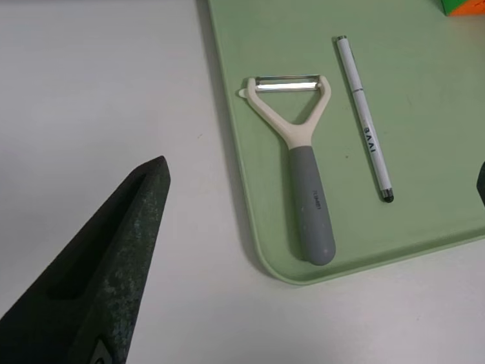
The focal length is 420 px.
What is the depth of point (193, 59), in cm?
30.7
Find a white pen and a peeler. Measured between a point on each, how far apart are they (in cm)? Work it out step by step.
White pen: at (372, 144), depth ≈ 33.0 cm
Peeler: at (298, 132), depth ≈ 30.5 cm
Difference across the image ≈ 6.0 cm
Depth difference = 33.0 - 30.5 = 2.5 cm
Distance = √(difference across the image² + depth difference²) = √(6.0² + 2.5²) = 6.5 cm
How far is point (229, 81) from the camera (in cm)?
30.9
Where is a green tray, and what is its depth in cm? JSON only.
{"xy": [481, 81], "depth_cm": 38.4}
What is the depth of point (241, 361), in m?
0.281
